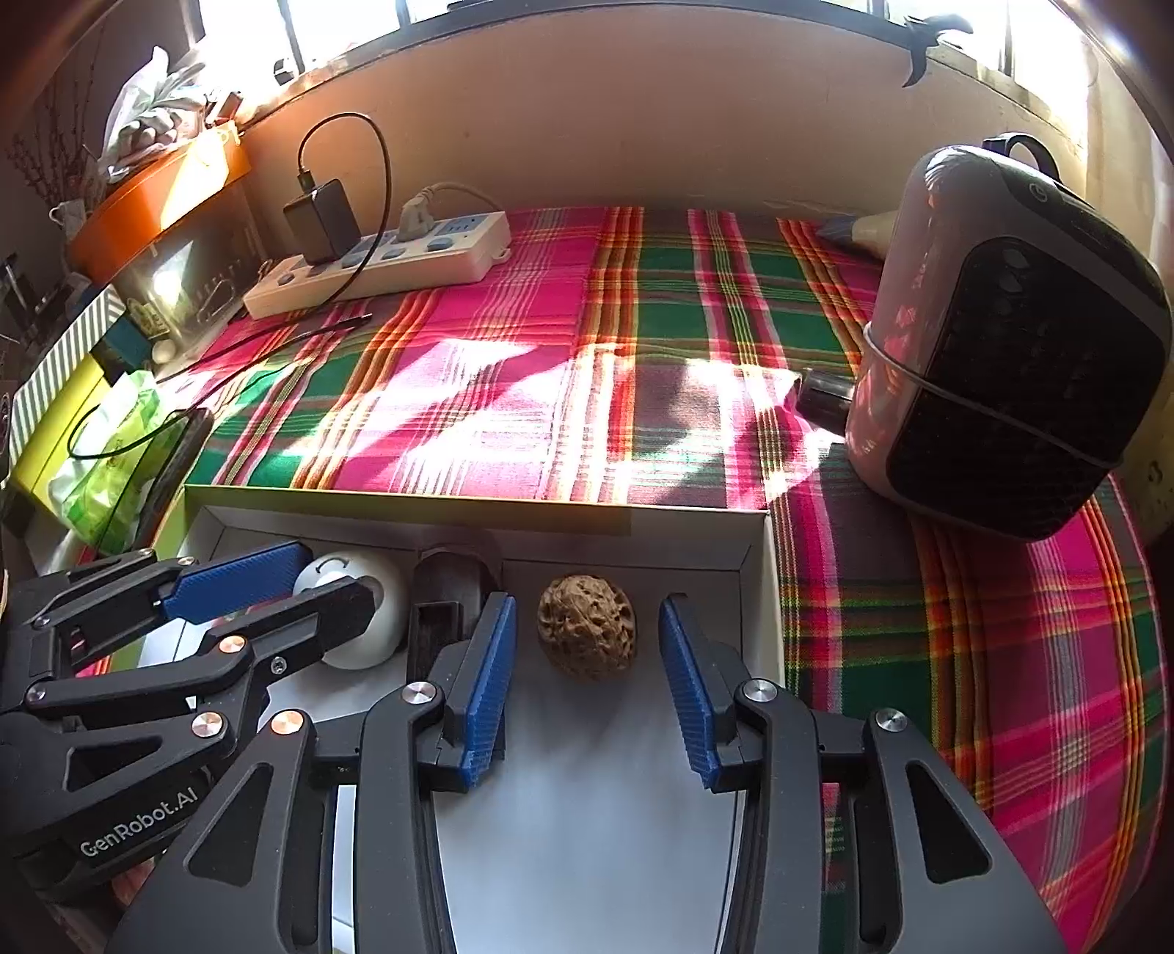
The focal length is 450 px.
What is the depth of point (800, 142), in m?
0.256
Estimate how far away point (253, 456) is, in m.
0.202
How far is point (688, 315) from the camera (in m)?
0.227
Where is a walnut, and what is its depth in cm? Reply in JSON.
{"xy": [585, 626], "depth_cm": 10.7}
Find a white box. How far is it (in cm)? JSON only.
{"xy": [470, 530], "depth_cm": 13.4}
